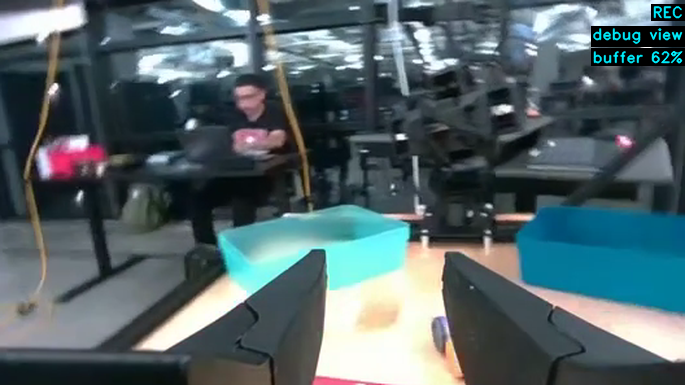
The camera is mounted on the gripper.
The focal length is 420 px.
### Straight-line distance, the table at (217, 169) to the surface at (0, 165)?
~3.14 meters

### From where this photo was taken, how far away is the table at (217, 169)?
~2.18 meters

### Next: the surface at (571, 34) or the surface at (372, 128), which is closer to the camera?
the surface at (372, 128)

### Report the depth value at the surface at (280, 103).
~2.83 meters

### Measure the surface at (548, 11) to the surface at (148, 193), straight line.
~3.50 meters

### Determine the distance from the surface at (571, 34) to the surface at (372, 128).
~2.17 meters

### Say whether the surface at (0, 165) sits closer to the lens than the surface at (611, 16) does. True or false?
false

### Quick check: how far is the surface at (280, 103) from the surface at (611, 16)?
~2.17 meters

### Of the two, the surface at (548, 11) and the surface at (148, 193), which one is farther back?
the surface at (148, 193)

